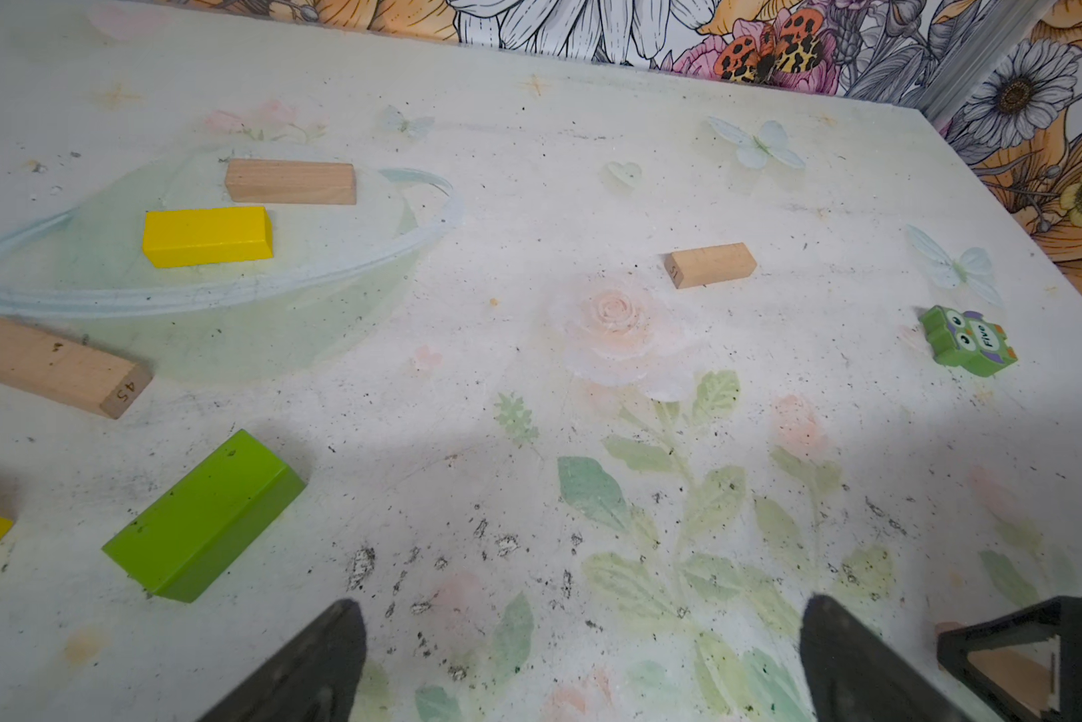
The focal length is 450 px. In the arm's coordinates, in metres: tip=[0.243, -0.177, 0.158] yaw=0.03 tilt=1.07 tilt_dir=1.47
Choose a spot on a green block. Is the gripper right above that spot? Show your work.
Green block: at (177, 547)
Going straight down, the gripper lands at: (510, 665)
Error right in the picture ≈ -0.139 m
Error up in the picture ≈ 0.037 m
Picture right, in the arm's axes = (cos(yaw), sin(yaw)) = (cos(0.03), sin(0.03)) = (1.000, 0.030)
Picture up, in the arm's axes = (-sin(yaw), cos(yaw)) = (-0.030, 1.000)
Move = error right × picture right + error up × picture up = -0.139 × (1.000, 0.030) + 0.037 × (-0.030, 1.000) = (-0.140, 0.033) m
Target = tip + move = (0.243, -0.177) + (-0.140, 0.033) = (0.103, -0.144) m
Distance to move = √((-0.140)² + 0.033²) = 0.144 m
Lined up (within 0.02 m)? 0.144 ≥ 0.02, so no
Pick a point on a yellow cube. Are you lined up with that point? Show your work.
Yellow cube: at (185, 236)
Going straight down, the gripper lands at: (510, 665)
Error right in the picture ≈ -0.210 m
Error up in the picture ≈ 0.202 m
Picture right, in the arm's axes = (cos(yaw), sin(yaw)) = (cos(0.03), sin(0.03)) = (1.000, 0.030)
Picture up, in the arm's axes = (-sin(yaw), cos(yaw)) = (-0.030, 1.000)
Move = error right × picture right + error up × picture up = -0.210 × (1.000, 0.030) + 0.202 × (-0.030, 1.000) = (-0.216, 0.196) m
Target = tip + move = (0.243, -0.177) + (-0.216, 0.196) = (0.027, 0.019) m
Distance to move = √((-0.216)² + 0.196²) = 0.292 m
Lined up (within 0.02 m)? 0.292 ≥ 0.02, so no
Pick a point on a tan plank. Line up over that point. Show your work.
Tan plank: at (75, 372)
Going straight down, the gripper lands at: (510, 665)
Error right in the picture ≈ -0.221 m
Error up in the picture ≈ 0.113 m
Picture right, in the arm's axes = (cos(yaw), sin(yaw)) = (cos(0.03), sin(0.03)) = (1.000, 0.030)
Picture up, in the arm's axes = (-sin(yaw), cos(yaw)) = (-0.030, 1.000)
Move = error right × picture right + error up × picture up = -0.221 × (1.000, 0.030) + 0.113 × (-0.030, 1.000) = (-0.224, 0.106) m
Target = tip + move = (0.243, -0.177) + (-0.224, 0.106) = (0.019, -0.071) m
Distance to move = √((-0.224)² + 0.106²) = 0.248 m
Lined up before moving (within 0.02 m)? 0.248 ≥ 0.02, so no
